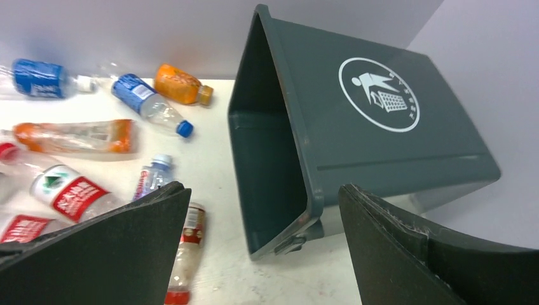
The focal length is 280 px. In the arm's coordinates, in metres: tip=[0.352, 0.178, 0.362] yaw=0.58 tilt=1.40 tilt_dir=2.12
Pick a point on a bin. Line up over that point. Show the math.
Bin: at (347, 114)
Where the gripper would land: (220, 270)
Gap right in the picture: about 0.122 m
Gap up in the picture: about 0.145 m
Picture right, in the arm's axes = (cos(yaw), sin(yaw)) = (cos(0.58), sin(0.58)) = (0.836, 0.548)
Picture up, in the arm's axes = (-sin(yaw), cos(yaw)) = (-0.548, 0.836)
Move = gap right * picture right + gap up * picture up = 0.122 * (0.836, 0.548) + 0.145 * (-0.548, 0.836) = (0.023, 0.188) m
New position = tip + move = (0.352, 0.178) + (0.023, 0.188) = (0.375, 0.366) m
Distance to move = sqrt(0.023^2 + 0.188^2) = 0.189 m
Lined up before the move (within 0.02 m)? 0.189 >= 0.02, so no
